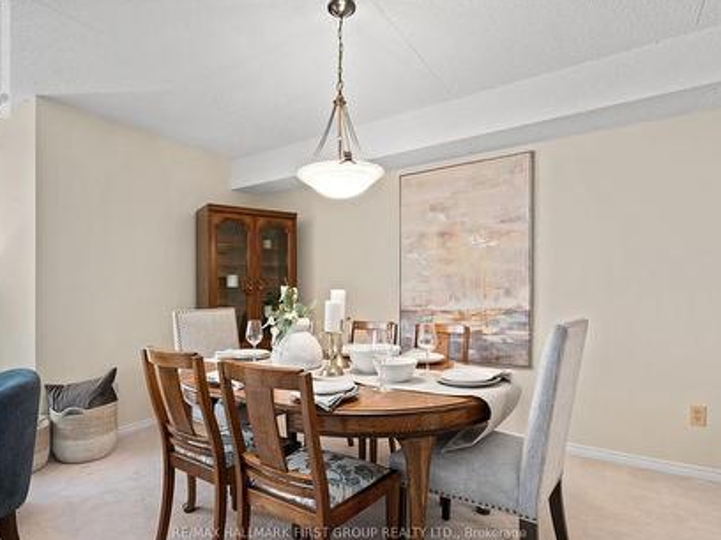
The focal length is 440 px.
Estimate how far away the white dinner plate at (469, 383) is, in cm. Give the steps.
Opposite edges: (438, 382), (502, 381)
Real size ≈ 24.8 cm
Size in pixels = sqrt((502 - 438)^2 + (382 - 381)^2) = 64 px
Depth = focal length * real size / size in pixels = 440 * 24.8 / 64 = 170.5 cm
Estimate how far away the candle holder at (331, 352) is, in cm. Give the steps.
Opposite edges: (331, 332), (331, 377)
Real size ≈ 19.8 cm
Size in pixels = 377 - 332 = 45 px
Depth = focal length * real size / size in pixels = 440 * 19.8 / 45 = 193.6 cm
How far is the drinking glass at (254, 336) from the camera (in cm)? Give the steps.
Opposite edges: (255, 319), (255, 350)
Real size ≈ 15.1 cm
Size in pixels = 350 - 319 = 31 px
Depth = focal length * real size / size in pixels = 440 * 15.1 / 31 = 214.3 cm
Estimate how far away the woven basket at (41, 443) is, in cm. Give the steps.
Opposite edges: (45, 415), (38, 471)
Real size ≈ 35.1 cm
Size in pixels = sqrt((45 - 38)^2 + (471 - 415)^2) = 56 px
Depth = focal length * real size / size in pixels = 440 * 35.1 / 56 = 275.8 cm
